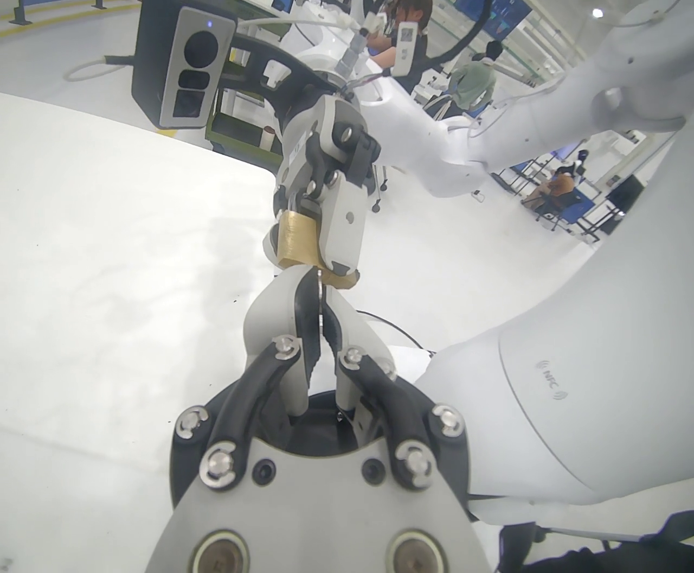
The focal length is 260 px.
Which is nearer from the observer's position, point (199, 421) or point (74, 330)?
point (199, 421)

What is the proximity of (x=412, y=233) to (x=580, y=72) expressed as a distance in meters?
1.889

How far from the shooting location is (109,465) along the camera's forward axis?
8.01 inches

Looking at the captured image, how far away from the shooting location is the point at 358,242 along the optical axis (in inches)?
5.36

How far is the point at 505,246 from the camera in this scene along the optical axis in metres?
2.917

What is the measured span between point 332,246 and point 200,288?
27.8 centimetres

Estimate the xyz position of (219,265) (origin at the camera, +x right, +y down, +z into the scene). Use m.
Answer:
(-0.161, -0.036, 0.381)

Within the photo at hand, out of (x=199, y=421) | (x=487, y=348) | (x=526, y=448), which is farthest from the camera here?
(x=487, y=348)

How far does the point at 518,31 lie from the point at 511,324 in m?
5.593

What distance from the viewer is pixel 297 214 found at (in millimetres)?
137

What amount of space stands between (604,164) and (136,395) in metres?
6.174

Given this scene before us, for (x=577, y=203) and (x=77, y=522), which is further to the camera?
(x=577, y=203)

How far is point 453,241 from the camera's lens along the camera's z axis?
2.379 meters

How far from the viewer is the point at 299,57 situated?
0.193 m

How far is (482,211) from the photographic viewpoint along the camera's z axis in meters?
3.360

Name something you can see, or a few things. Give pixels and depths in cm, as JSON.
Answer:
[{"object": "padlock", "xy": [297, 241], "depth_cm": 13.1}, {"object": "thin metal key", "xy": [320, 304], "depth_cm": 12.1}]

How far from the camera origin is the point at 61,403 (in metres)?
0.213

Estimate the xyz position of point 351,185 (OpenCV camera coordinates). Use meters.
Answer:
(0.012, -0.054, 0.135)
